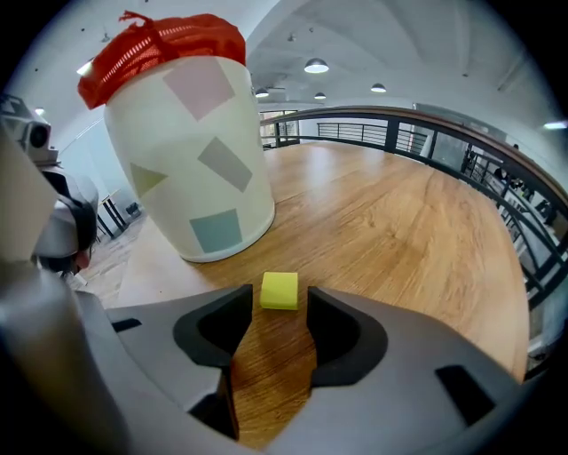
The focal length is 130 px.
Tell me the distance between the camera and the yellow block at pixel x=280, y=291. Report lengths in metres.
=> 0.116 meters
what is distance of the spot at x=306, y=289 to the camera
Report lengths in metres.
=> 0.116 meters
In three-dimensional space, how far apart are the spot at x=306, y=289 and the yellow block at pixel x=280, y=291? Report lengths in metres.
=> 0.025 meters
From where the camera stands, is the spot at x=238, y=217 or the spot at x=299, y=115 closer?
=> the spot at x=238, y=217
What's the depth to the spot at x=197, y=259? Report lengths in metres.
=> 0.146 meters
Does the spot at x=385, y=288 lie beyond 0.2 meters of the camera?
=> nope
